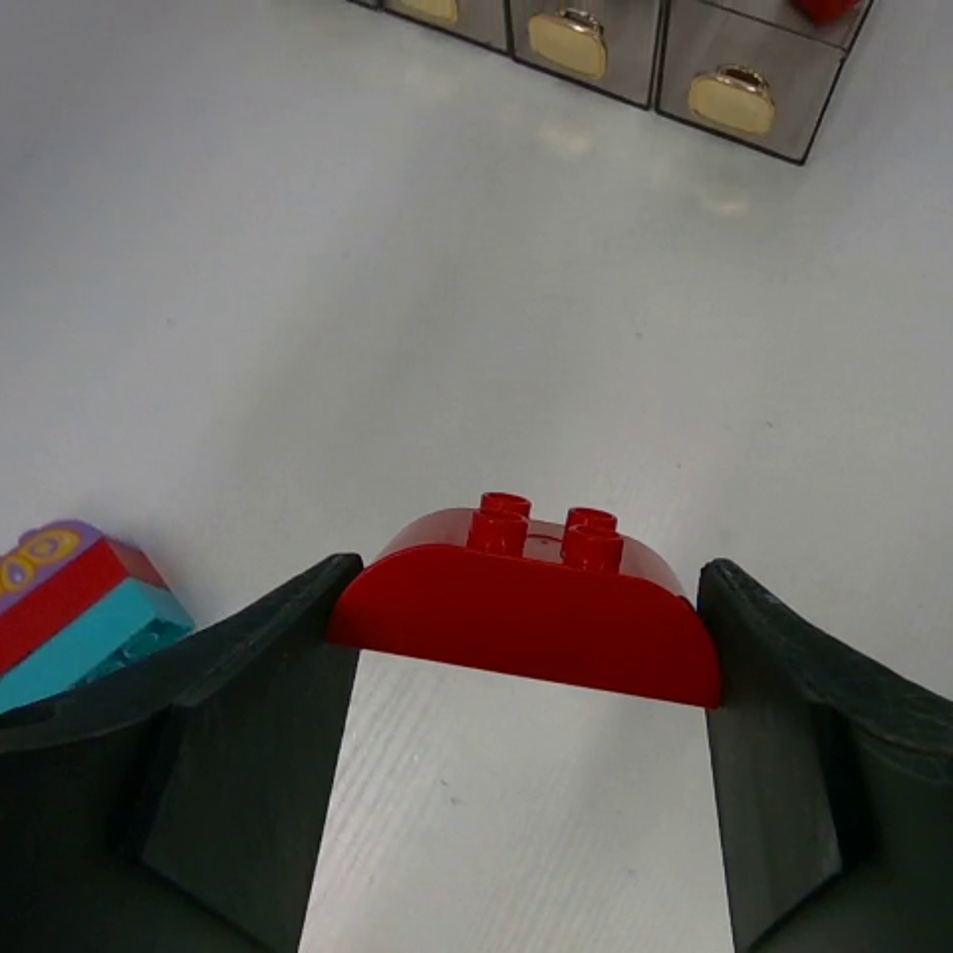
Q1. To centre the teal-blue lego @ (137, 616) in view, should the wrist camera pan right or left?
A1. Left

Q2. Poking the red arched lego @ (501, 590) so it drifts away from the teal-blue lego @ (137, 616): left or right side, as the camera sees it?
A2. Left

